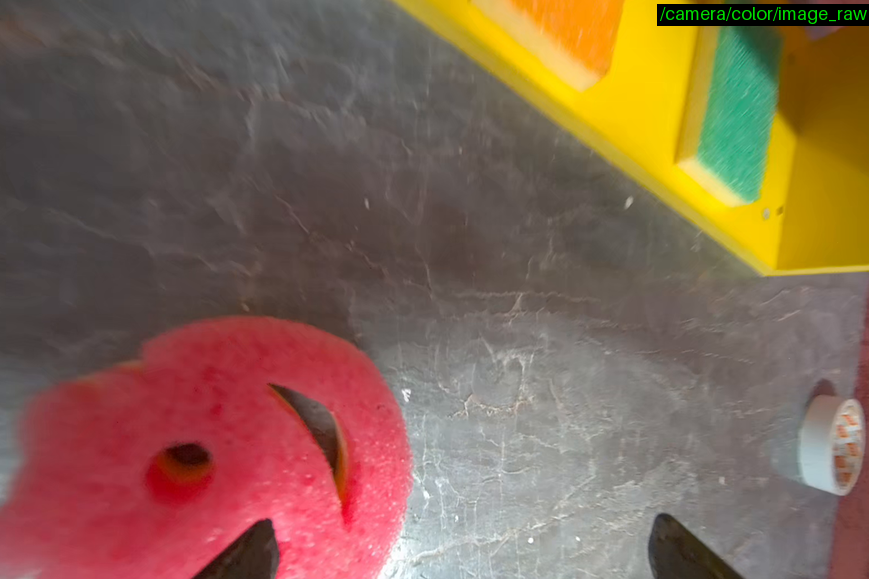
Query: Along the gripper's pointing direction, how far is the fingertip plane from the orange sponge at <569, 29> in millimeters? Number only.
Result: 146
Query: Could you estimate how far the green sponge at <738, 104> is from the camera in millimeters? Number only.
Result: 239
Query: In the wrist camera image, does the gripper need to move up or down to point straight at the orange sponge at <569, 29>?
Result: up
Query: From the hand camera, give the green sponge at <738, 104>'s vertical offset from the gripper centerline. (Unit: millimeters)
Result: up by 98
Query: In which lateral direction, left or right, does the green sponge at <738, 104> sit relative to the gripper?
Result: right
